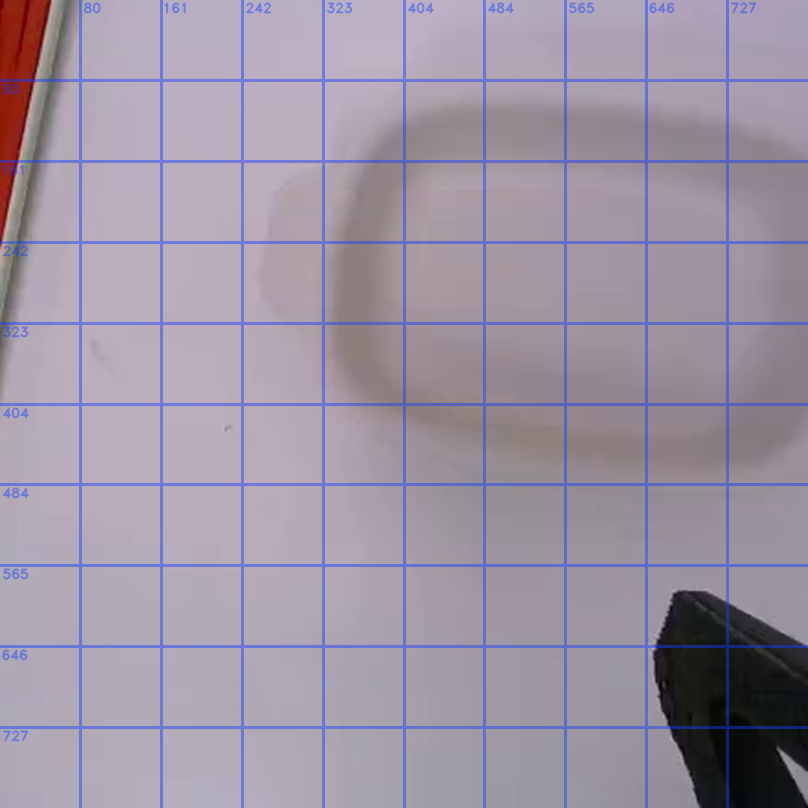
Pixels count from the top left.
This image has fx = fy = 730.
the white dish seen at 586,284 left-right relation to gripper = Right
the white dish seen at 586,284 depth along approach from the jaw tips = 22.0 cm
